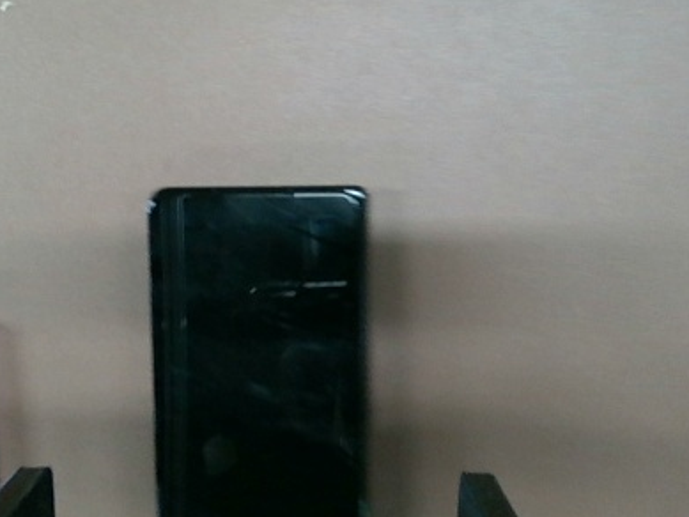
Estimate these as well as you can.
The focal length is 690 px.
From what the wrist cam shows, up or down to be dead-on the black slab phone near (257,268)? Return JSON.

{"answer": "up"}

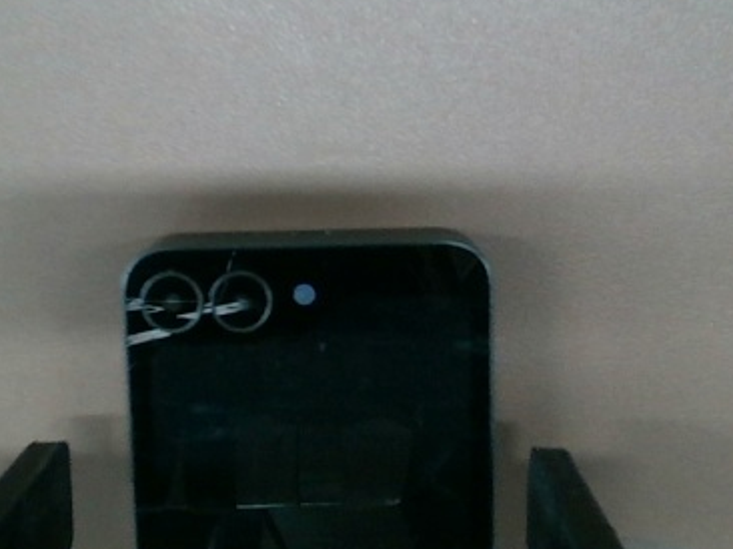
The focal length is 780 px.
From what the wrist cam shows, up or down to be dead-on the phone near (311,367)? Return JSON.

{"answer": "up"}

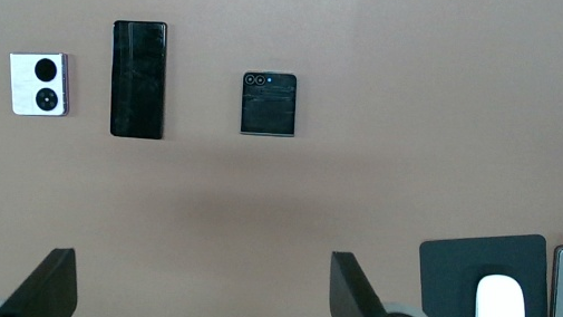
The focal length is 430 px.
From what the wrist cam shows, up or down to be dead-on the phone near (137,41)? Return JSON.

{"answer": "up"}

